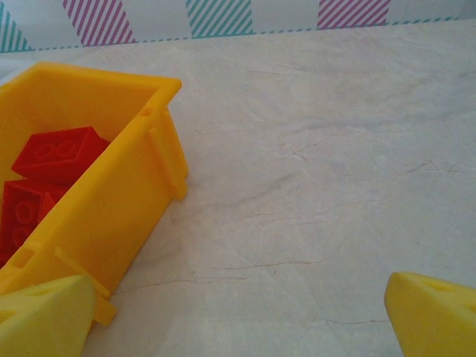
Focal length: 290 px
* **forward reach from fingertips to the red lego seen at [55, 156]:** 11.0 cm
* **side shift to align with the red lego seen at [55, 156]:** left by 12.0 cm
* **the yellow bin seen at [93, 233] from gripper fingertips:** 8.2 cm
